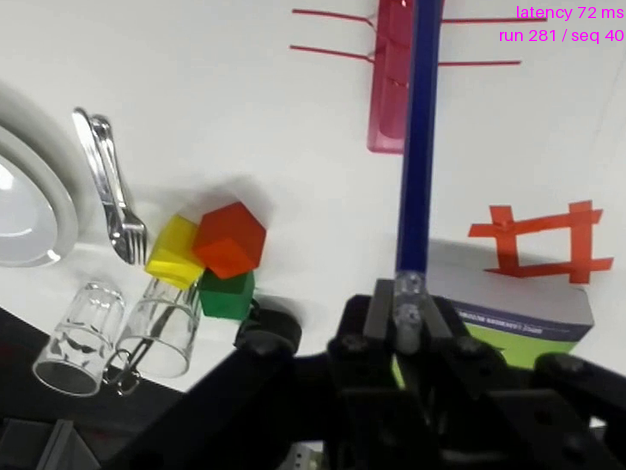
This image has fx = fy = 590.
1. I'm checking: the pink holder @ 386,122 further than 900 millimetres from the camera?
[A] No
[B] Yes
[A] No
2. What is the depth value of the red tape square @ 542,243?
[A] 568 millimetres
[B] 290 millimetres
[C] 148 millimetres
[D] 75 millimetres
[A] 568 millimetres
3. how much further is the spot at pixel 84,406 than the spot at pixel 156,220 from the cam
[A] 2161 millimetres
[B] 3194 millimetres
[A] 2161 millimetres
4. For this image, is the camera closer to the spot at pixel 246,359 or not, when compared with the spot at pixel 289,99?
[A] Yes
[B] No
[A] Yes
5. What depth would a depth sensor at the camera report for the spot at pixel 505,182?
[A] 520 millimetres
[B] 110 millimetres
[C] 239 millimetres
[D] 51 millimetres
[A] 520 millimetres
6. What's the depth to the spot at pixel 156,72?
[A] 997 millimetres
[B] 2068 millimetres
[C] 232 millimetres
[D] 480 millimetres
[D] 480 millimetres
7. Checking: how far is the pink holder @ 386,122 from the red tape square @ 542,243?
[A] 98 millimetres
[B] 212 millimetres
[B] 212 millimetres
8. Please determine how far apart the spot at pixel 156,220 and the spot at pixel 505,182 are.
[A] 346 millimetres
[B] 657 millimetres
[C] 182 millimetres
[A] 346 millimetres
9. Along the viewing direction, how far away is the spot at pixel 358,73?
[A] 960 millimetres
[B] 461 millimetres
[B] 461 millimetres
